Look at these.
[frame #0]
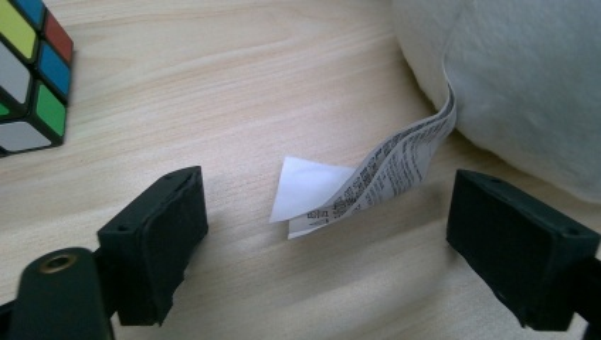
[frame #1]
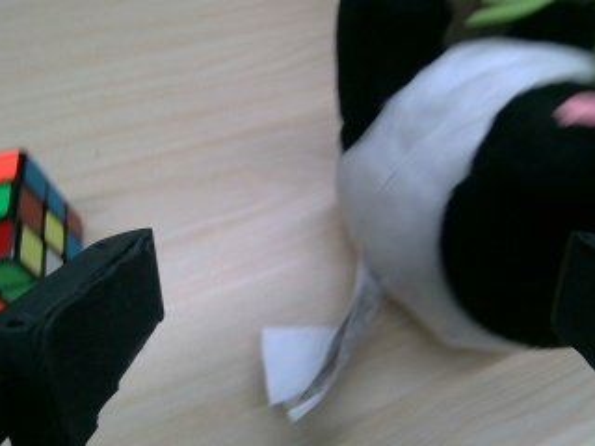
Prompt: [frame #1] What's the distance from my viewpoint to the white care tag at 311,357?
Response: Roughly 7 inches.

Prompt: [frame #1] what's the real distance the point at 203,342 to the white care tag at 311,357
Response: That's roughly 2 inches.

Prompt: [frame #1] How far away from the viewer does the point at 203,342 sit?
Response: Close to 7 inches.

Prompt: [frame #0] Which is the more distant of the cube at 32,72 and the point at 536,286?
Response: The more distant is the cube at 32,72.

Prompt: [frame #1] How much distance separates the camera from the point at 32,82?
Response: 12 inches, roughly.

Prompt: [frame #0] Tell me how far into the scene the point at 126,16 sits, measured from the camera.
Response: About 6 inches.

